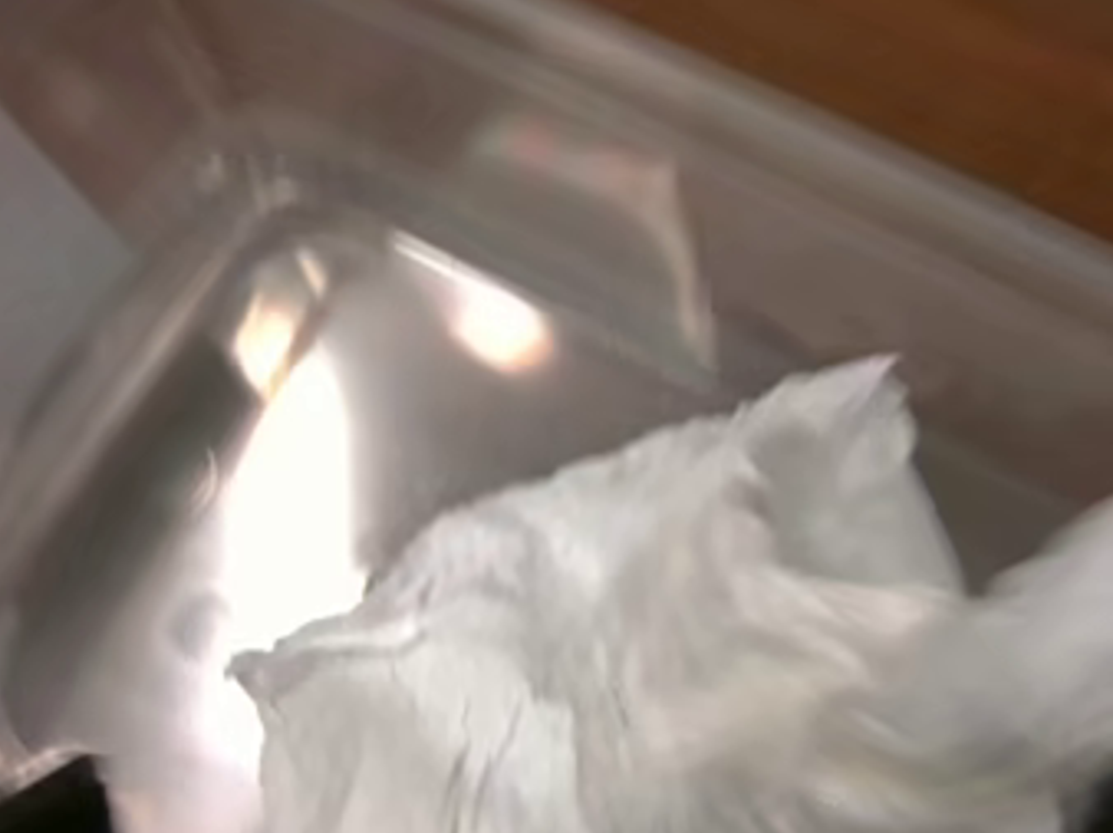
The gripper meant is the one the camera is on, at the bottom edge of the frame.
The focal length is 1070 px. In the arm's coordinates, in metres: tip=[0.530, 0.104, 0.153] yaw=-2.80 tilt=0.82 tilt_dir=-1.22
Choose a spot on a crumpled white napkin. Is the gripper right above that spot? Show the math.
Crumpled white napkin: at (673, 699)
Spot straight below the gripper: (608, 827)
Offset right in the picture ≈ 0.013 m
Offset up in the picture ≈ 0.024 m
Picture right, in the arm's axes = (cos(yaw), sin(yaw)) = (cos(-2.80), sin(-2.80)) = (-0.942, -0.335)
Picture up, in the arm's axes = (-sin(yaw), cos(yaw)) = (0.335, -0.942)
Move = offset right × picture right + offset up × picture up = 0.013 × (-0.942, -0.335) + 0.024 × (0.335, -0.942) = (-0.004, -0.027) m
Target = tip + move = (0.530, 0.104) + (-0.004, -0.027) = (0.526, 0.077) m
Length of the move = √((-0.004)² + (-0.027)²) = 0.027 m
Lined up (within 0.02 m)? 0.027 ≥ 0.02, so no
